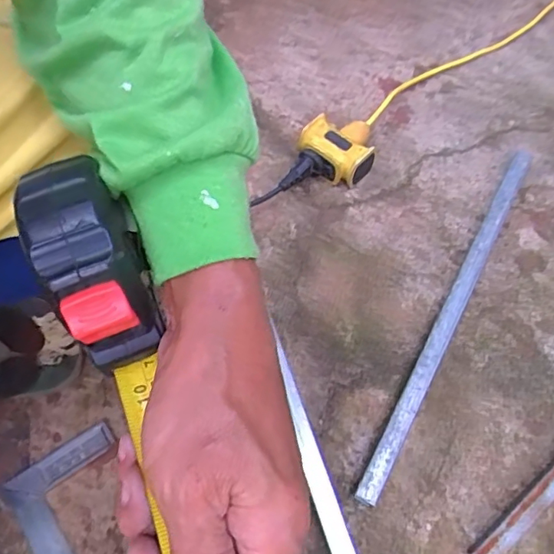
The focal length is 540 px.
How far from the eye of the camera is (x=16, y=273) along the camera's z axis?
0.345 m

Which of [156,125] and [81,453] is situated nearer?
[156,125]

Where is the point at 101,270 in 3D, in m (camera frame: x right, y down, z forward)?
(-0.066, -0.002, 0.205)

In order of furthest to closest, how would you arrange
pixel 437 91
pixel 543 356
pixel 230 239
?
pixel 437 91
pixel 543 356
pixel 230 239

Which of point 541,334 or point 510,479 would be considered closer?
point 510,479

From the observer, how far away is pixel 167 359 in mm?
206

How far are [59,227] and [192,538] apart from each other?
0.121 m

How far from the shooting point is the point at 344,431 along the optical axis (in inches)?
20.23

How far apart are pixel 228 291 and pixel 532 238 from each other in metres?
0.505

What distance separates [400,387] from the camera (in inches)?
20.90

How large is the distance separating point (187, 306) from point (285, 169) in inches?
19.14

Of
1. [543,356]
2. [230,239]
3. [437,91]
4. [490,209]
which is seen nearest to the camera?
[230,239]

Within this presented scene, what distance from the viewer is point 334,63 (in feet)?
2.433

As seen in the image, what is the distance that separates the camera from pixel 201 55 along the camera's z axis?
22.8 cm

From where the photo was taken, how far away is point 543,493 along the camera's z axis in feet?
1.522

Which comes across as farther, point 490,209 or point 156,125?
point 490,209

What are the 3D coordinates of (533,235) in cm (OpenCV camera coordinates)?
(28.8, -4.7, 60.8)

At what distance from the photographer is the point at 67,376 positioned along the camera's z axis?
0.534 metres

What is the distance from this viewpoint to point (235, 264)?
209 mm

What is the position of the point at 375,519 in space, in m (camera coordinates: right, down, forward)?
(0.087, 0.214, 0.478)

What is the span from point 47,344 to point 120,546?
20.5 centimetres

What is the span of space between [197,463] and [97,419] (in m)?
0.375

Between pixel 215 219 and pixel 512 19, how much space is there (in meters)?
0.729
